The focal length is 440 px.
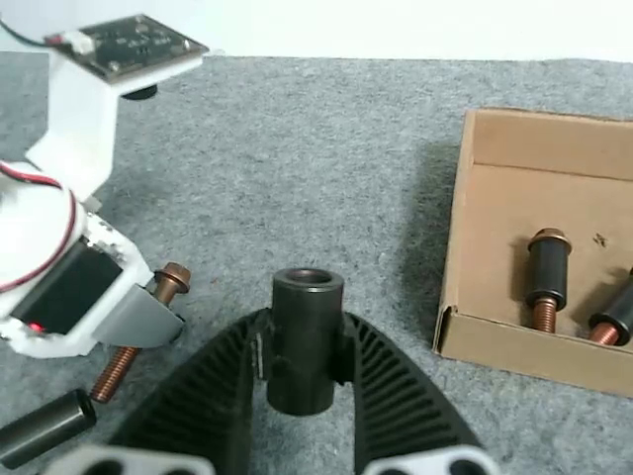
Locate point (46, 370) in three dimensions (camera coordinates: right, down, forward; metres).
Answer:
(-0.134, 0.064, 0.214)

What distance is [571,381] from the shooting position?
0.636ft

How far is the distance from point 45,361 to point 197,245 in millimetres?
95

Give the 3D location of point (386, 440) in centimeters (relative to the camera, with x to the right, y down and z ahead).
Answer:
(1.0, 3.6, 8.0)

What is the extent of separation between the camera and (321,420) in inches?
7.52

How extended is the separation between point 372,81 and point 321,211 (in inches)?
6.71

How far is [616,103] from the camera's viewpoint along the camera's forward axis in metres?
0.351

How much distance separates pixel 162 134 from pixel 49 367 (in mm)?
199

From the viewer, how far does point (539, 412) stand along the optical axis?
0.622 ft

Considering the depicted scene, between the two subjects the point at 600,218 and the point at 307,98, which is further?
the point at 307,98

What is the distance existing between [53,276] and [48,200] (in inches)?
0.98

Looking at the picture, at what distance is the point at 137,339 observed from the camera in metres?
0.183

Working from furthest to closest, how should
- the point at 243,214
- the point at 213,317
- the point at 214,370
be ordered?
the point at 243,214, the point at 213,317, the point at 214,370

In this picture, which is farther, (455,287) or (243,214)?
(243,214)

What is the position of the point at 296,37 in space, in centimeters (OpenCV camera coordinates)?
(-3.0, -18.8, 42.0)

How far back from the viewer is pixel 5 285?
13.8 centimetres

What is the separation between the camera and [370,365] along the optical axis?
10.2cm

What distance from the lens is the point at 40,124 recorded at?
37.3 cm

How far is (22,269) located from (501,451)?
186 mm

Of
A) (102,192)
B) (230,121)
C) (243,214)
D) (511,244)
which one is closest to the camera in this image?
(511,244)

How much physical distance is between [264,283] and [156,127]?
0.633 feet

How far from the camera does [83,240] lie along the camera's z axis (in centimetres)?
15.1

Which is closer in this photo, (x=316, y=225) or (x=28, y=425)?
(x=28, y=425)
